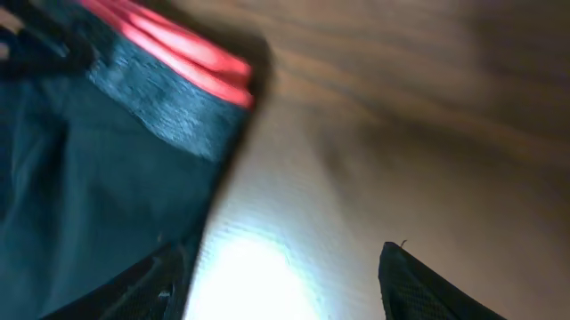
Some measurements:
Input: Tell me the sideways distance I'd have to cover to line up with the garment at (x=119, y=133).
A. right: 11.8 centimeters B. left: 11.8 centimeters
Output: B.
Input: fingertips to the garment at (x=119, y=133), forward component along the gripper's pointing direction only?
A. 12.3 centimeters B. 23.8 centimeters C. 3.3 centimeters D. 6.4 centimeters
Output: A.
